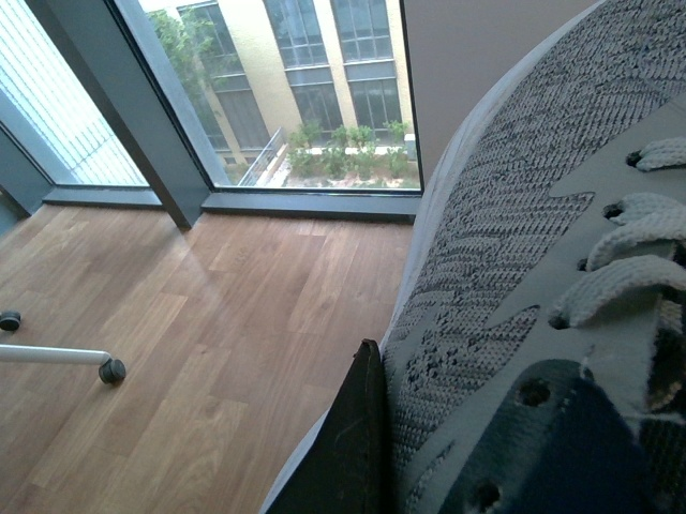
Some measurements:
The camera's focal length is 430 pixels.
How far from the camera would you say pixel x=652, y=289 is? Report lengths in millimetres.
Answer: 62 mm
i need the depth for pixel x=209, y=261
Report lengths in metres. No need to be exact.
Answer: 1.21 m
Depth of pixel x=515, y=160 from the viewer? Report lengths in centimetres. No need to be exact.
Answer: 10 cm
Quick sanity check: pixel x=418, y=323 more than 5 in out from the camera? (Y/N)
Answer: N
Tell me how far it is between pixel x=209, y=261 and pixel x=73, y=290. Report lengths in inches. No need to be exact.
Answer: 17 in
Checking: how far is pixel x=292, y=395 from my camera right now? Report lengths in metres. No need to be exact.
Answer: 0.85 m
